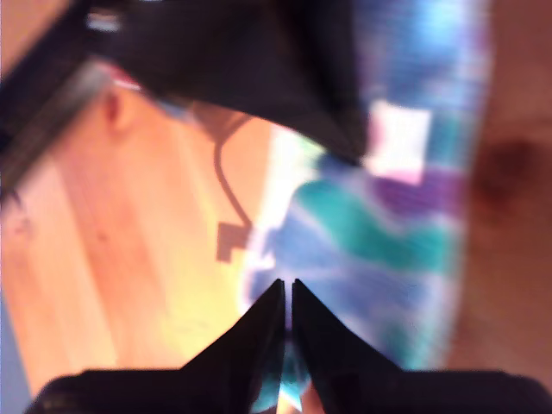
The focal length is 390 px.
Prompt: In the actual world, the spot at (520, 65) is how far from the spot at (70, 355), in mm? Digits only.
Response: 264

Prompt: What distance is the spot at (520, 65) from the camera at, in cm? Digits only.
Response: 12.7

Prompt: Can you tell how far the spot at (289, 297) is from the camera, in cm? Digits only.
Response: 12.0

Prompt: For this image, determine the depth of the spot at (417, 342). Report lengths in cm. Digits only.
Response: 14.0

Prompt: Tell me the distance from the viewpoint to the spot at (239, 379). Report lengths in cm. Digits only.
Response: 6.4

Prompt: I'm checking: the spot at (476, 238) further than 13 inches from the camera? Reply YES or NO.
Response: NO

